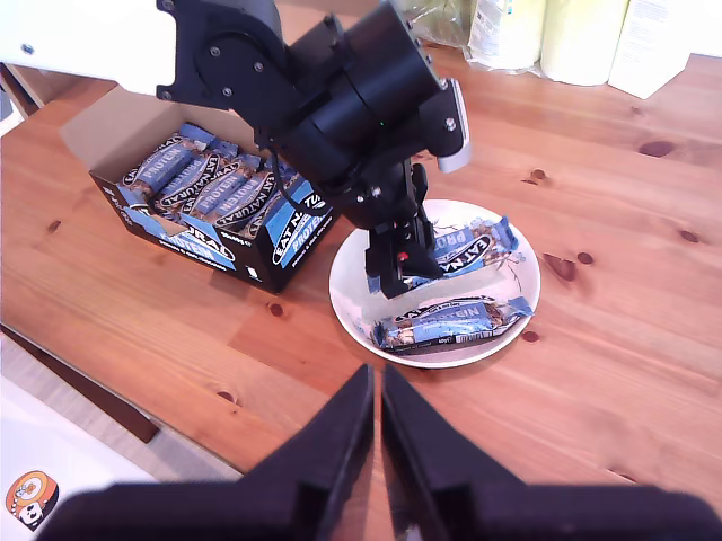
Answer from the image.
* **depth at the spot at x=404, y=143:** 336 mm.
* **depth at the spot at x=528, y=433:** 411 mm.
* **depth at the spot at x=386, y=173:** 354 mm.
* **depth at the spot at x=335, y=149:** 326 mm.
